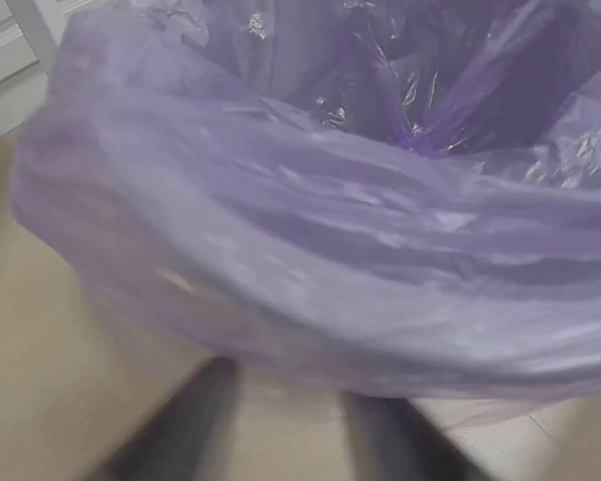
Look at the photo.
Which sits in front relative to the camera, the spot at [152, 388] or the spot at [571, 4]?
Answer:
The spot at [571, 4]
How far does the camera sit from the spot at [244, 439] in inches?
Answer:
9.7 inches
What is the depth value of the spot at [245, 431] in inches?
Answer:
9.8 inches
Tell me which of the spot at [255, 474] and the spot at [377, 37] is more distant from the lens.
Answer:
The spot at [255, 474]
What's the spatial distance between the spot at [571, 4] and the spot at [244, 439] in inches?
Answer:
13.2 inches
What's the depth to the spot at [464, 2] in inches?
Answer:
6.1 inches
